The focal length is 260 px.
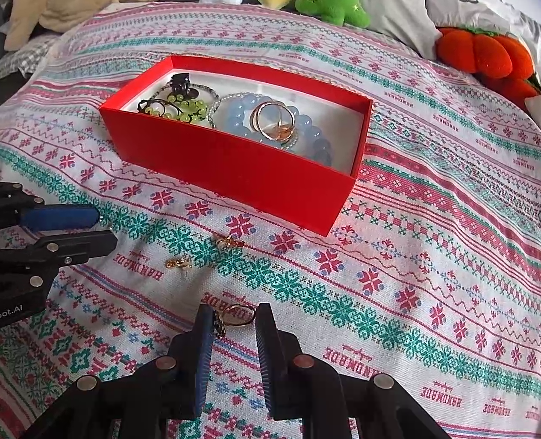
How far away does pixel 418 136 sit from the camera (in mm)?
250

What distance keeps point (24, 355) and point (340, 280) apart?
0.20 metres

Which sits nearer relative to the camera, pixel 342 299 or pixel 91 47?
pixel 342 299

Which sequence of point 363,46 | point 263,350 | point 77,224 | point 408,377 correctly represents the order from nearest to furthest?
1. point 263,350
2. point 408,377
3. point 77,224
4. point 363,46

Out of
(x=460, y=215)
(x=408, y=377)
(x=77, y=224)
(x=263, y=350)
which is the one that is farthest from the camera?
(x=460, y=215)

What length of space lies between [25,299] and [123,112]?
0.13m

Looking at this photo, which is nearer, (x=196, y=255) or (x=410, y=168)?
(x=196, y=255)

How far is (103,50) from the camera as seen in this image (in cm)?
35.4

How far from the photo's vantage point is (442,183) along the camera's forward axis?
0.20 m

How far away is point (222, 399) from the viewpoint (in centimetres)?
10.3

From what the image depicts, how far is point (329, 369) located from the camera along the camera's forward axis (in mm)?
71

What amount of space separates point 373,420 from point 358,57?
1.288 feet

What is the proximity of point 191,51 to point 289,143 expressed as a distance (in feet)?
0.80

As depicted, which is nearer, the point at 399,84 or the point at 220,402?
the point at 220,402

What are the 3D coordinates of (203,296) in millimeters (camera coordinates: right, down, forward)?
(-36, 41, 134)

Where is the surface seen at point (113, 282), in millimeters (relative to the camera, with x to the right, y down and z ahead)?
(-93, 36, 132)

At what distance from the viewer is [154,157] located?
6.87 inches

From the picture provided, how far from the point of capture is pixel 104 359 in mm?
104

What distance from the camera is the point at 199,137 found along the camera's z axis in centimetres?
14.2

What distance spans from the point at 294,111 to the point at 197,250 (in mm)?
115

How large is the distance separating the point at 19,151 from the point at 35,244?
0.18 metres

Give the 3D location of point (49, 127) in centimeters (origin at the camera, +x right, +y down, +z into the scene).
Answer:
(-22.7, -10.8, 19.2)

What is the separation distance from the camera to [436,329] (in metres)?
0.13
